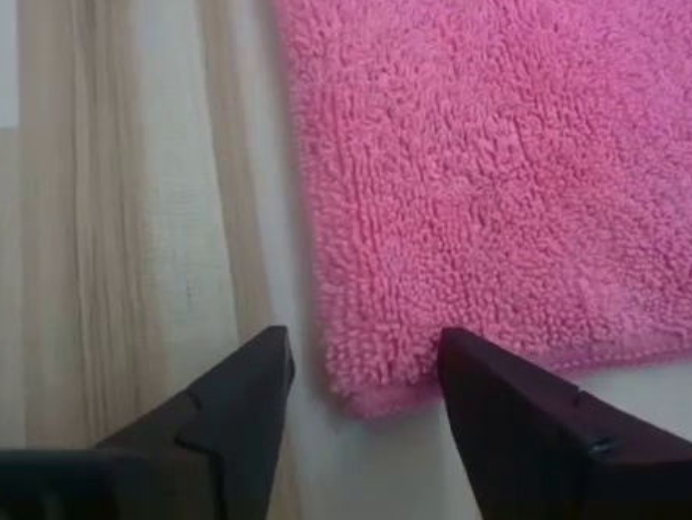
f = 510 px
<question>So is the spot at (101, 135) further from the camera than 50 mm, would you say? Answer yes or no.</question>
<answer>Yes.</answer>
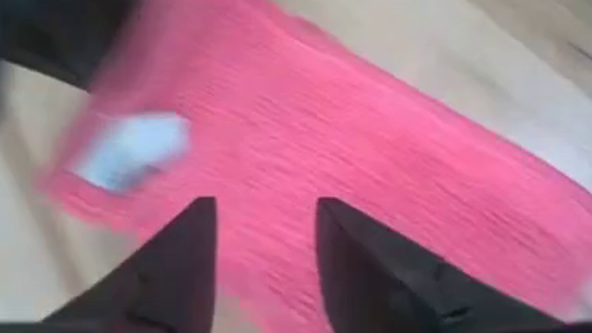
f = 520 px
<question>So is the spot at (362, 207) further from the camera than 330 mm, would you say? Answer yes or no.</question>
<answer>No.</answer>
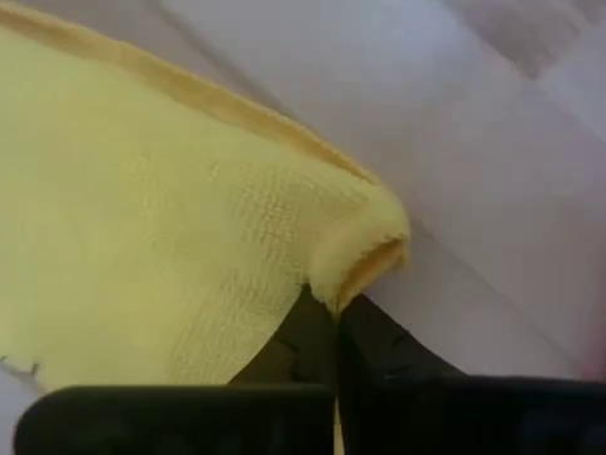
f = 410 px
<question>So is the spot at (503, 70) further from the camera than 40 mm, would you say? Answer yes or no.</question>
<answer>Yes.</answer>
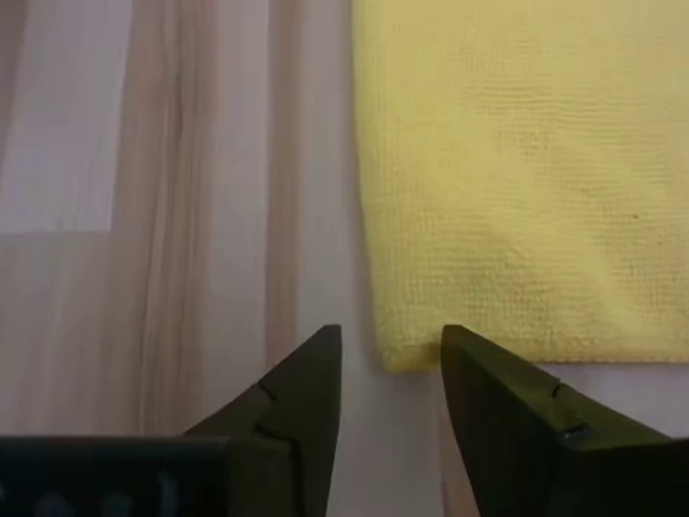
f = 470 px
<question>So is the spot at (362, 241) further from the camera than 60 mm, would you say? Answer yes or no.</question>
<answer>Yes.</answer>
